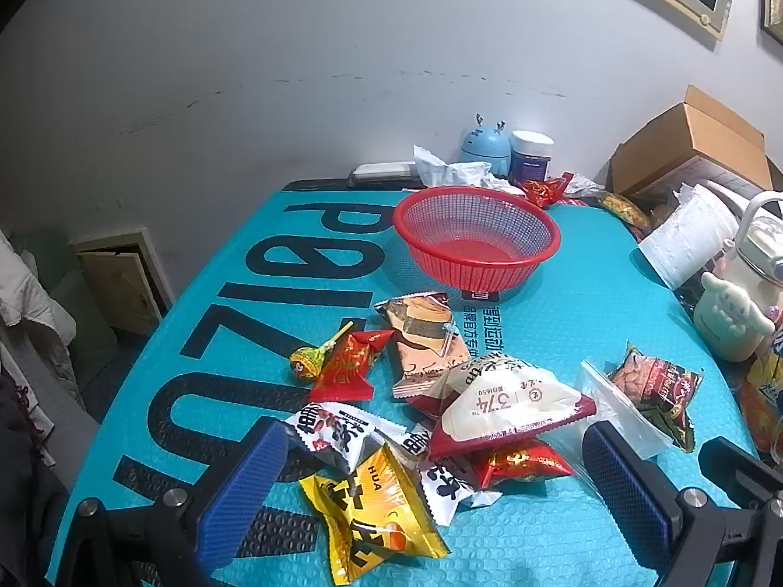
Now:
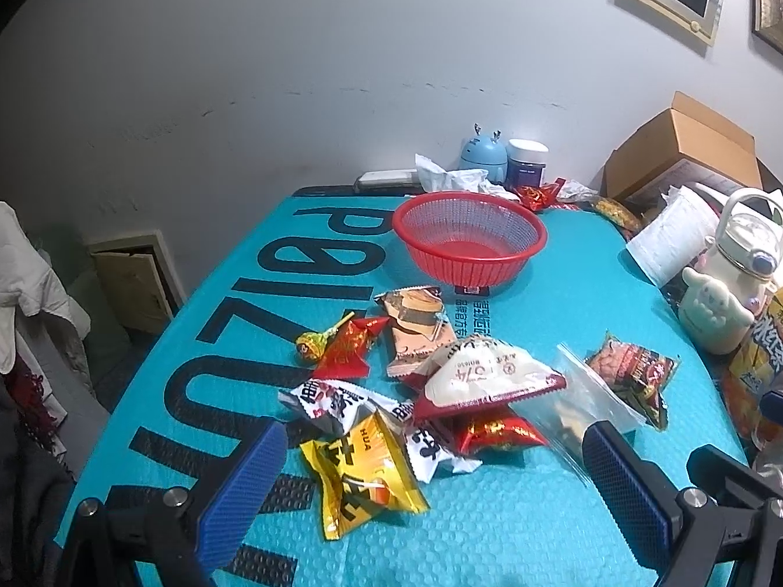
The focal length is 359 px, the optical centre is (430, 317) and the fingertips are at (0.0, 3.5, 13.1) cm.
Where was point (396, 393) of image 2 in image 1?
[403, 417]
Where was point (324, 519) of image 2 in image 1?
[332, 563]
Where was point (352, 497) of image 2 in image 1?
[363, 544]
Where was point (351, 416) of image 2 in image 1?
[356, 450]
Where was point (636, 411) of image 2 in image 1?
[662, 432]
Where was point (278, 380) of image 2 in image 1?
[272, 402]
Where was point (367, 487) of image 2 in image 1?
[380, 533]
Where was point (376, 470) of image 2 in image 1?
[389, 513]
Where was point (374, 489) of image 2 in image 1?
[388, 535]
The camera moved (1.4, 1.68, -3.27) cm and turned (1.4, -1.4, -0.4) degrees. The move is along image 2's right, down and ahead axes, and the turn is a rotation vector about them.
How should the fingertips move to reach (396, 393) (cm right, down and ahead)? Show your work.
In image 1: (403, 417)
Lens distortion: small
Corrected for the turn = (403, 417) rotated by (-1.4, 1.4, 0.4) degrees = (411, 426)
Disparity in y = 426 - 393 = 33 px
Pixels from centre = 426 - 317 = 109 px
Depth = (focal length · move down - pixels from centre · move ahead) / disparity = (359 · 1.68 - 109 · (-3.27)) / 33 = (603.12 - (-356.43)) / 33 = 959.55 / 33 = 29.1 cm
Right of the camera ≈ -2.9 cm
Down from the camera ≈ 6.3 cm
Offset = (right, down, depth) - fingertips = (-2.9, 6.3, 29.1) - (0.0, 3.5, 13.1) = (-2.9, 2.8, 16.0) cm
If I closed now, would that point be between the fingertips? no
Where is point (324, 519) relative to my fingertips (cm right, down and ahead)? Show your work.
In image 1: (332, 563)
Lens distortion: too large to triangulate
Depth ≈ 19.2 cm
Right of the camera ≈ -6.7 cm
Down from the camera ≈ 12.6 cm
Offset = (right, down, depth) - fingertips = (-6.7, 12.6, 19.2) - (0.0, 3.5, 13.1) = (-6.7, 9.1, 6.1) cm
If I closed now, would that point be between the fingertips? no
